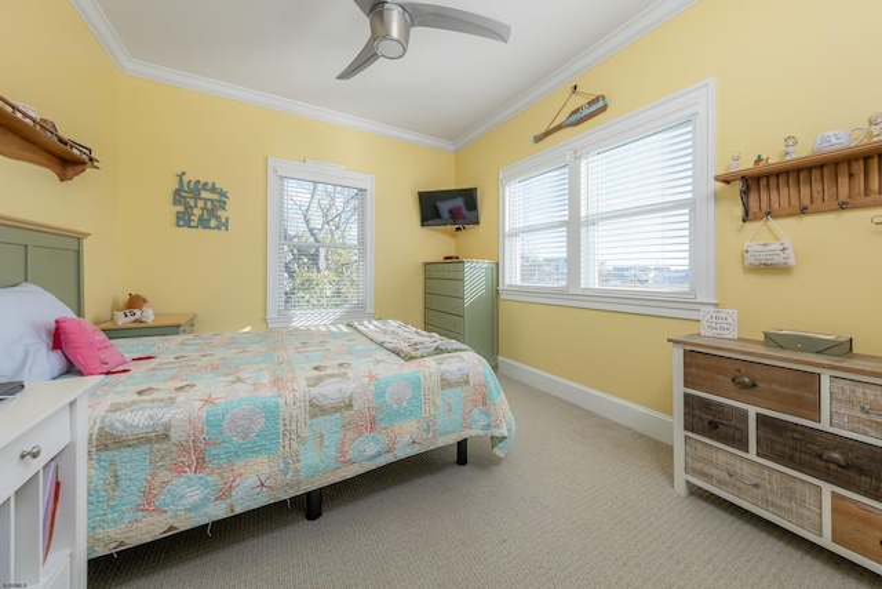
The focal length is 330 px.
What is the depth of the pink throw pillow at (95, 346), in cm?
140.9
